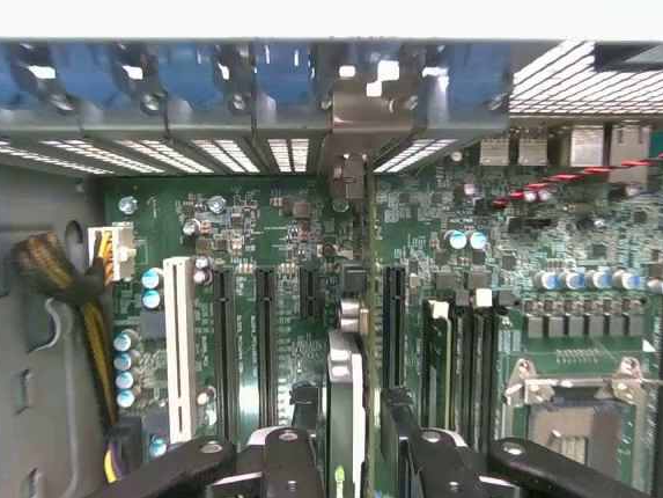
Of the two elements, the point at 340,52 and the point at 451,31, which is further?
the point at 340,52

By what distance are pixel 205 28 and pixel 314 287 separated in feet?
0.52

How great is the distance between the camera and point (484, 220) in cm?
22.4

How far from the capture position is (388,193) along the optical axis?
0.723 feet

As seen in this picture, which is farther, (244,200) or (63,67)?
(244,200)

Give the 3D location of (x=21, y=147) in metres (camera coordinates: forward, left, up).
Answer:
(0.126, 0.087, 0.028)

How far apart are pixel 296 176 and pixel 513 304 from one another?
119mm

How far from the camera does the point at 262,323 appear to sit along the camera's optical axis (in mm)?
218

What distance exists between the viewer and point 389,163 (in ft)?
0.59

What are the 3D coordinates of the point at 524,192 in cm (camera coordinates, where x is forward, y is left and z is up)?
(19.7, -8.3, 2.4)

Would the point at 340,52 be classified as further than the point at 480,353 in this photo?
No

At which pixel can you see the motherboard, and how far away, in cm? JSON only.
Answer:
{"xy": [555, 234], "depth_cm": 22.6}

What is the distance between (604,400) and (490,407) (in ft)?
0.20

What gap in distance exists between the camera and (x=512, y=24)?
70 mm

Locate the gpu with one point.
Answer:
(345, 387)

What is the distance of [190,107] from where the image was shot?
10.6 cm

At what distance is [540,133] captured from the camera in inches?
8.12

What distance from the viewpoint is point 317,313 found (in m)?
0.22

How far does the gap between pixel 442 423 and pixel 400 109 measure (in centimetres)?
16.9
